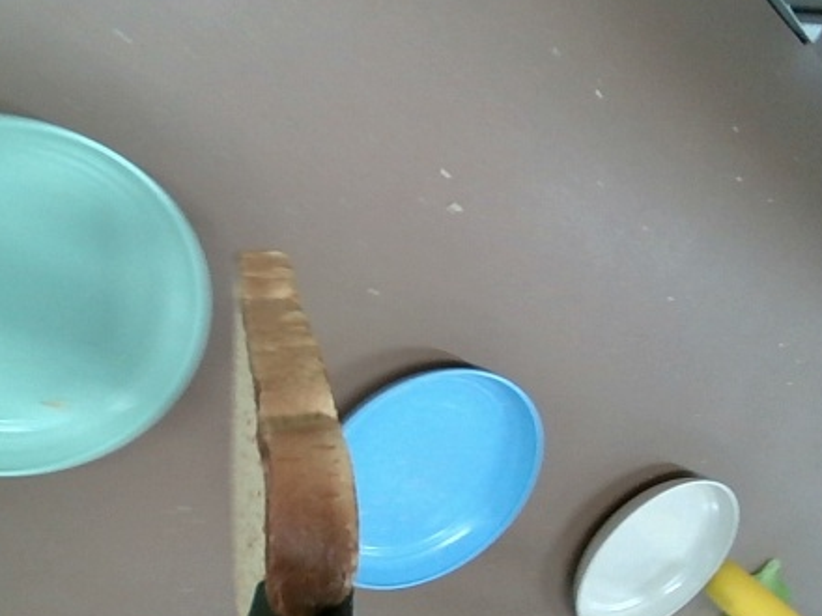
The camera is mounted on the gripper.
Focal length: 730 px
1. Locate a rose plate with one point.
No rose plate in view.
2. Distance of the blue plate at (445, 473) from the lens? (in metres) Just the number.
0.575
